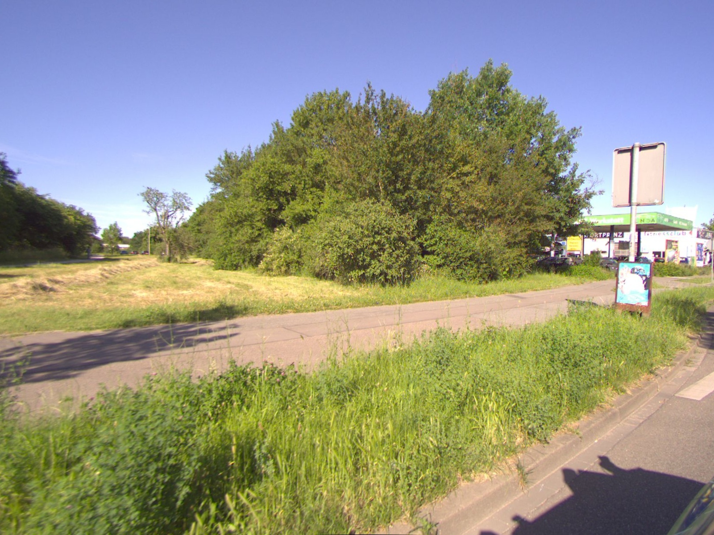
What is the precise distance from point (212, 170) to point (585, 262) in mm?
27395

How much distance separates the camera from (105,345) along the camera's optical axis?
6.17 metres

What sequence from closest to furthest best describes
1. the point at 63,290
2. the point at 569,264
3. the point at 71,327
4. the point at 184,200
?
the point at 71,327, the point at 63,290, the point at 569,264, the point at 184,200

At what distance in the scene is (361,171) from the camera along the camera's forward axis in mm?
17200

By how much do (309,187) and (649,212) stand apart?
36.6 metres

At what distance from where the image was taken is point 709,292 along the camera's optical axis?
1750 cm

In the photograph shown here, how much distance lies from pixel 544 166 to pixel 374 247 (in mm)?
17977

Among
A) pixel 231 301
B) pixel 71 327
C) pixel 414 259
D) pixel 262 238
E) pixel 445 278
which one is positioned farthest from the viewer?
pixel 262 238

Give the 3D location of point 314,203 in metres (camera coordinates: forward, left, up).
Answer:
(22.77, 2.15, 3.18)

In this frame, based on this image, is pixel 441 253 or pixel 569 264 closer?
pixel 441 253

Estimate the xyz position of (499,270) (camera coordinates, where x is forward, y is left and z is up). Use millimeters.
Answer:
(19980, -6465, -127)

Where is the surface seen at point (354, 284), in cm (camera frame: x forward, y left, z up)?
(1414, 6, -52)

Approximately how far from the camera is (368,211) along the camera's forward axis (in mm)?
14549

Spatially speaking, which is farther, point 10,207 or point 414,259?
point 10,207

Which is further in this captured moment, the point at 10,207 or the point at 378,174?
the point at 10,207

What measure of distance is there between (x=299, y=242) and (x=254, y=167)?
4.76 meters

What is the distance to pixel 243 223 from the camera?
23.6 metres

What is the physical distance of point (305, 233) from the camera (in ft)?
62.2

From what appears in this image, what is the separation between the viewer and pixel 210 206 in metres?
33.8

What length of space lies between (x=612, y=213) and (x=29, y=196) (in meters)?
61.9

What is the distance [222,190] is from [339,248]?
85.1 feet

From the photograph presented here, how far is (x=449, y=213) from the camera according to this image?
18.1m

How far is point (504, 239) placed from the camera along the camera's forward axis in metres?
20.0
